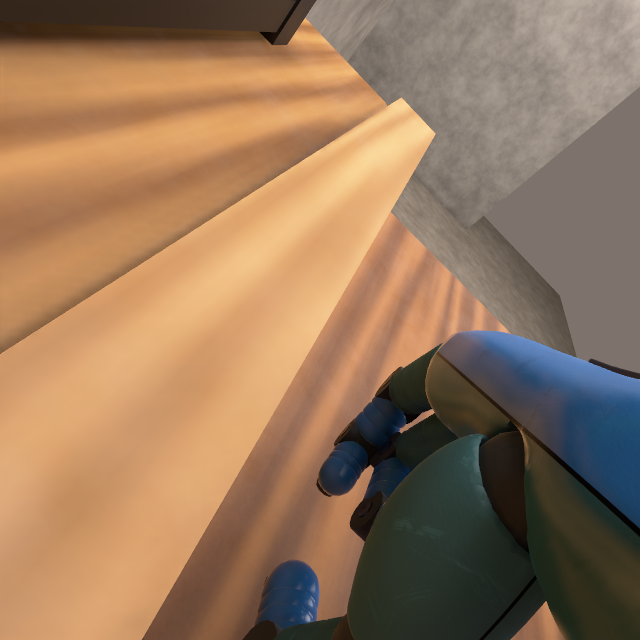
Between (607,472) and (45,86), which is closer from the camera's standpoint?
(607,472)

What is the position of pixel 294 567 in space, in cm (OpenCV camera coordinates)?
(-0.7, 6.9, 13.1)

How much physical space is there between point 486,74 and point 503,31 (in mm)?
274

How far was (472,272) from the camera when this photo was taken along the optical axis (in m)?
3.431

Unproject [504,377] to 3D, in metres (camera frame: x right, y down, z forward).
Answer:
(0.037, 0.012, 0.095)

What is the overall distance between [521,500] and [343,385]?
0.207m

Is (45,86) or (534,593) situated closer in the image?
(534,593)

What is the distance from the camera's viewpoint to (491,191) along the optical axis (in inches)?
148.76

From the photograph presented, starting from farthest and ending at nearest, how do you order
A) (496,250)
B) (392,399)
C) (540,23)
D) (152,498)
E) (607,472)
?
(496,250) → (540,23) → (392,399) → (152,498) → (607,472)

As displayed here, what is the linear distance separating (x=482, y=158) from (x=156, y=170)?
3925 millimetres

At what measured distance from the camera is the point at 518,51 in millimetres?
3272

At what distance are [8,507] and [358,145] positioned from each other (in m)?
0.320

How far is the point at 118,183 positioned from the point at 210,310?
0.233 ft

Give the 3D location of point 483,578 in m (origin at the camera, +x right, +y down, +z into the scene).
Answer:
(0.026, 0.041, 0.074)

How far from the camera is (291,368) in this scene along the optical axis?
15.9 centimetres

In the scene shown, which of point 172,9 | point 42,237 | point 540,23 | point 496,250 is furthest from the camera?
point 496,250

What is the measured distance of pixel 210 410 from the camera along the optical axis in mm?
128

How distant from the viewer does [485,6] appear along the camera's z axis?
3.203 metres

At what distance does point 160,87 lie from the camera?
240mm

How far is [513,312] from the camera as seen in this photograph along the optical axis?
3.520 meters

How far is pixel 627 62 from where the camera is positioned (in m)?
3.124

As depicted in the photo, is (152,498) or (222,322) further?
(222,322)
